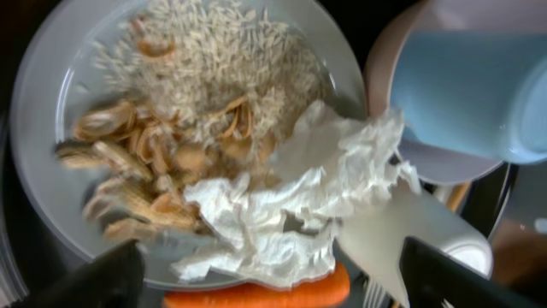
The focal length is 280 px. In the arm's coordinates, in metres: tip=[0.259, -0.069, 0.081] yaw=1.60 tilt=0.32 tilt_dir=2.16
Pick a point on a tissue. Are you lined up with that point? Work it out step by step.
Tissue: at (291, 205)
Spot straight below the gripper: (243, 187)
Offset right in the image ≈ 0.023 m
Offset up in the image ≈ -0.009 m
Image right, in the arm's axes = (cos(yaw), sin(yaw)) = (cos(1.60), sin(1.60)) = (-0.029, 1.000)
Image up, in the arm's axes = (-sin(yaw), cos(yaw)) = (-1.000, -0.029)
Move = offset right × image right + offset up × image up = 0.023 × (-0.029, 1.000) + (-0.009) × (-1.000, -0.029) = (0.008, 0.023) m
Goal = tip + move = (0.259, -0.069) + (0.008, 0.023) = (0.267, -0.046) m
Distance to move = √(0.008² + 0.023²) = 0.024 m
Lined up (within 0.02 m)? 0.024 ≥ 0.02, so no
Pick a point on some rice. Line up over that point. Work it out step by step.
Rice: at (214, 78)
Spot straight below the gripper: (243, 187)
Offset right in the image ≈ -0.011 m
Offset up in the image ≈ 0.055 m
Image right, in the arm's axes = (cos(yaw), sin(yaw)) = (cos(1.60), sin(1.60)) = (-0.029, 1.000)
Image up, in the arm's axes = (-sin(yaw), cos(yaw)) = (-1.000, -0.029)
Move = offset right × image right + offset up × image up = -0.011 × (-0.029, 1.000) + 0.055 × (-1.000, -0.029) = (-0.055, -0.013) m
Goal = tip + move = (0.259, -0.069) + (-0.055, -0.013) = (0.204, -0.082) m
Distance to move = √((-0.055)² + (-0.013)²) = 0.057 m
Lined up to begin with (within 0.02 m)? 0.057 ≥ 0.02, so no
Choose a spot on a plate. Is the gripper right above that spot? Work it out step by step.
Plate: at (51, 128)
Spot straight below the gripper: (243, 187)
Offset right in the image ≈ -0.094 m
Offset up in the image ≈ 0.031 m
Image right, in the arm's axes = (cos(yaw), sin(yaw)) = (cos(1.60), sin(1.60)) = (-0.029, 1.000)
Image up, in the arm's axes = (-sin(yaw), cos(yaw)) = (-1.000, -0.029)
Move = offset right × image right + offset up × image up = -0.094 × (-0.029, 1.000) + 0.031 × (-1.000, -0.029) = (-0.028, -0.095) m
Goal = tip + move = (0.259, -0.069) + (-0.028, -0.095) = (0.231, -0.164) m
Distance to move = √((-0.028)² + (-0.095)²) = 0.099 m
Lined up (within 0.02 m)? 0.099 ≥ 0.02, so no
